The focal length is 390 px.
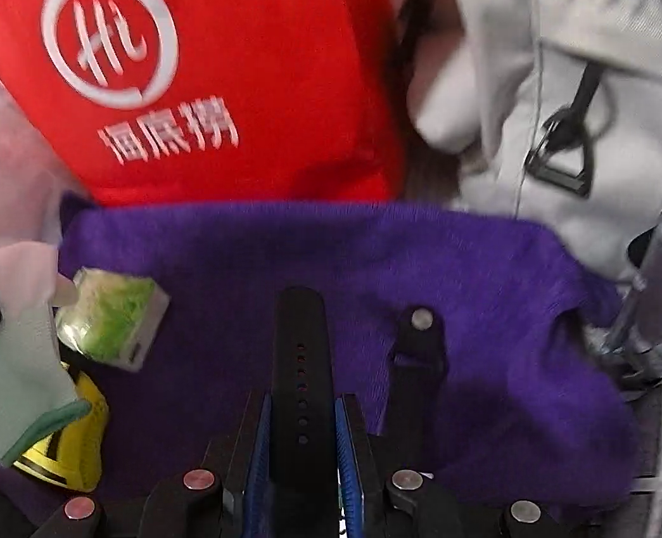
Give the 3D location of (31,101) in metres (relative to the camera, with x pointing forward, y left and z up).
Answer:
(0.181, 0.189, 0.116)

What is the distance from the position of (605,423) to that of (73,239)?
34.2 centimetres

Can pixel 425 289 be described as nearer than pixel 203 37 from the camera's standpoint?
No

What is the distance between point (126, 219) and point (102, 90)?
103 millimetres

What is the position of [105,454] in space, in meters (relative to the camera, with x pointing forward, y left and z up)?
(0.176, 0.127, -0.103)

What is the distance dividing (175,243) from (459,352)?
0.178m

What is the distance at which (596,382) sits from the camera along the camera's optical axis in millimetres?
114

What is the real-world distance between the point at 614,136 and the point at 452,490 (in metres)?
0.160

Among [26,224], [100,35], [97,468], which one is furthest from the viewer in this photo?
[26,224]

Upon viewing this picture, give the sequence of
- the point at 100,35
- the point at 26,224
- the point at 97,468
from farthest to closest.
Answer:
the point at 26,224 > the point at 97,468 > the point at 100,35

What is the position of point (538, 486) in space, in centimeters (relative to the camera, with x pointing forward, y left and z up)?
(10.8, -7.5, -7.4)

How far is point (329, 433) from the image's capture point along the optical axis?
0.113 metres

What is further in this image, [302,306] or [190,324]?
[190,324]

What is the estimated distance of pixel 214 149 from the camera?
0.196 m

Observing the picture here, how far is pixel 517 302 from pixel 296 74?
136 millimetres

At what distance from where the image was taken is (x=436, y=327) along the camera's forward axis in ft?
0.603

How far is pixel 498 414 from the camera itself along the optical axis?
0.140 meters

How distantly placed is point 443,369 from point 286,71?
149 mm

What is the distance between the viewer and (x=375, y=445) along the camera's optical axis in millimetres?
94

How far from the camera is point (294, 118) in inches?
6.82

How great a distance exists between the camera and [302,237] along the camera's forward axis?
0.213 metres

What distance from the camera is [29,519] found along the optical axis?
129 mm
